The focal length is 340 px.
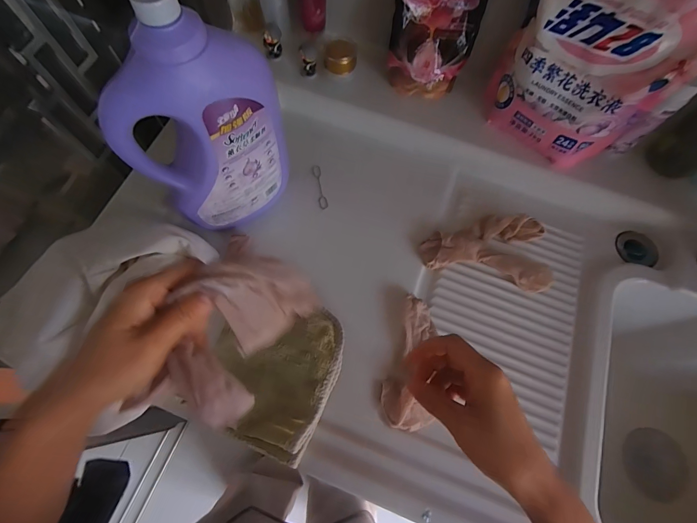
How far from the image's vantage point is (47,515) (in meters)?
0.224

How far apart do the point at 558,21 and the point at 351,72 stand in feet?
0.950

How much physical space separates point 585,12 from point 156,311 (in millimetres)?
550

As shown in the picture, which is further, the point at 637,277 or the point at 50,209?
the point at 50,209

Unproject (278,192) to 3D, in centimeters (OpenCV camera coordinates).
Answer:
(-10.3, -10.1, 50.6)

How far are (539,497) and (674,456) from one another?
0.571 meters

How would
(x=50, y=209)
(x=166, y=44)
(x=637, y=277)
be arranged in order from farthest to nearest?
(x=50, y=209), (x=637, y=277), (x=166, y=44)

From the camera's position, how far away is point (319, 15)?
1.807 feet

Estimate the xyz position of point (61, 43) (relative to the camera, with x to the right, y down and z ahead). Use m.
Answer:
(-0.327, -0.248, 0.390)

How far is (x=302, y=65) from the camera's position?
1.852ft

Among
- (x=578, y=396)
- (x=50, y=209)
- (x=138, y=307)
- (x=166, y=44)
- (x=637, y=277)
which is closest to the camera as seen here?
(x=138, y=307)

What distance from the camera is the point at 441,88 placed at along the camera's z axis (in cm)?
55.8

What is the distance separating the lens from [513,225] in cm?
50.4

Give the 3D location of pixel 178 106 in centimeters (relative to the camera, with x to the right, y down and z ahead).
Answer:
(-16.0, -14.6, 32.4)

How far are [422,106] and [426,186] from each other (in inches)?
5.39

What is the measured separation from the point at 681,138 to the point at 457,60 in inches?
13.45

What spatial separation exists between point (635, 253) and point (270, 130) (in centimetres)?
57.2

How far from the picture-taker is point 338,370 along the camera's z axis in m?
0.408

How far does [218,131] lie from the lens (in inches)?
13.82

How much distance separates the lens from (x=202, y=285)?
235 millimetres

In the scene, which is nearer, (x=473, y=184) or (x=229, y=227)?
(x=229, y=227)

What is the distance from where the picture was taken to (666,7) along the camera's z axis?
35.5 centimetres

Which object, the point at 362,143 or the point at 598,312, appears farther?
the point at 362,143
